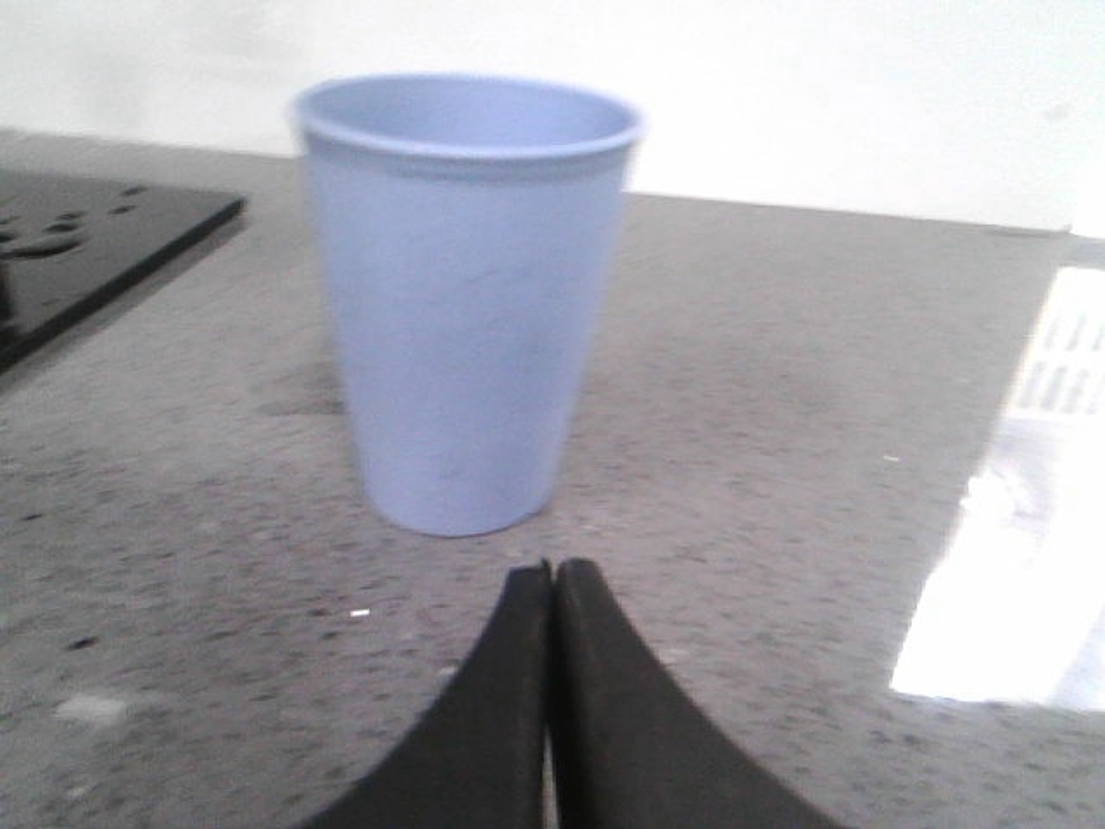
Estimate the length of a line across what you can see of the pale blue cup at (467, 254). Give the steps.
True span ≈ 11.9 cm
Edge pixels: (467, 76), (467, 534)
Apparent span = 534 - 76 = 458 px
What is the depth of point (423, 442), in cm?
20.1
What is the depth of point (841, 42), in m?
0.489
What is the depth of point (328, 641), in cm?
19.4
